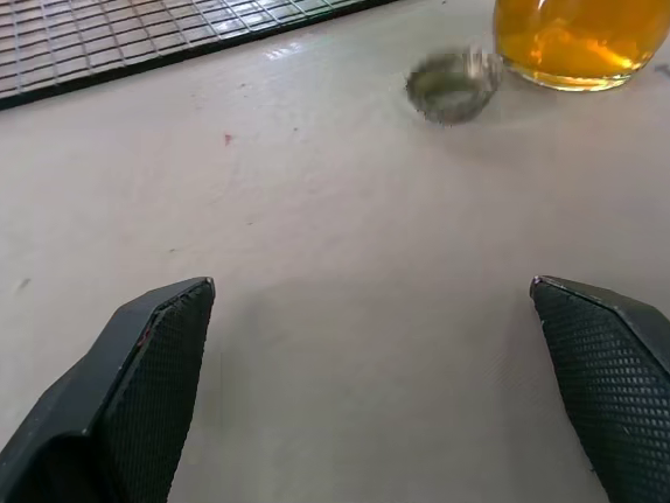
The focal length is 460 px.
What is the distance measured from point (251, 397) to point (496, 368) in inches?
2.07

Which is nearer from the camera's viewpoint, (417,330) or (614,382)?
(614,382)

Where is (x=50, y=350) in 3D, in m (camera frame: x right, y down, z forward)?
(-0.067, 0.023, 0.107)

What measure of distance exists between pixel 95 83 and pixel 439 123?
145 mm

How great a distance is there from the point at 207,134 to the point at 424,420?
0.12 meters

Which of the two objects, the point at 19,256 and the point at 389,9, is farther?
the point at 389,9

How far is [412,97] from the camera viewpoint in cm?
16.7

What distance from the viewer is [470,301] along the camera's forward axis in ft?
0.36

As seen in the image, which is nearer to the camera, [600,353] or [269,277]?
[600,353]

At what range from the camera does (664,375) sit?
0.203ft

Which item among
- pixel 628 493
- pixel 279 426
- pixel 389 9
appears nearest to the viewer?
pixel 628 493

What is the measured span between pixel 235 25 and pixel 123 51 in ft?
0.17

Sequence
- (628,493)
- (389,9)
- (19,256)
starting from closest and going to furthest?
(628,493)
(19,256)
(389,9)

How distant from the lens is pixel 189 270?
12.1 cm

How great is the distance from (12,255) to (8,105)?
95mm

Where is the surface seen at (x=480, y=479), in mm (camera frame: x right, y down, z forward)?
(27, 42, 84)

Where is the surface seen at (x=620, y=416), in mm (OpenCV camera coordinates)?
(44, 25, 69)

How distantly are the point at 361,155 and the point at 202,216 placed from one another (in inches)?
2.08

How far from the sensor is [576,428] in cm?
8.1

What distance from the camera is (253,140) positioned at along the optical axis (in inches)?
6.15

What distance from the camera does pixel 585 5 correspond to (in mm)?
142

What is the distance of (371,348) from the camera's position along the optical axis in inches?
4.07

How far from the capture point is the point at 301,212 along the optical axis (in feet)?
0.43
